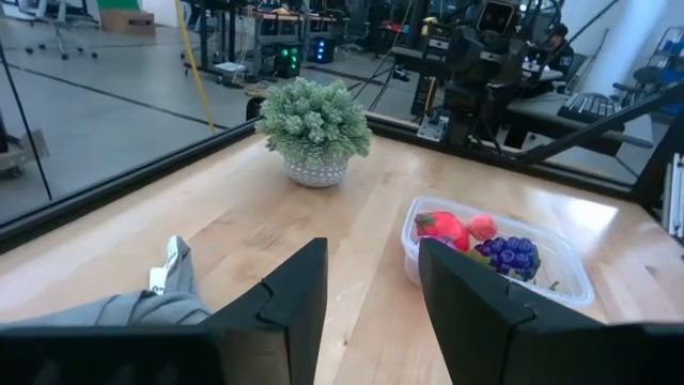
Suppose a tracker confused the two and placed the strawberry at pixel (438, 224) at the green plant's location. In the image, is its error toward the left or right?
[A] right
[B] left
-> B
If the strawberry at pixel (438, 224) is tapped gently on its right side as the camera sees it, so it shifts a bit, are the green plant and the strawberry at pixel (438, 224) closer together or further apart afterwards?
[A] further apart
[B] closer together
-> B
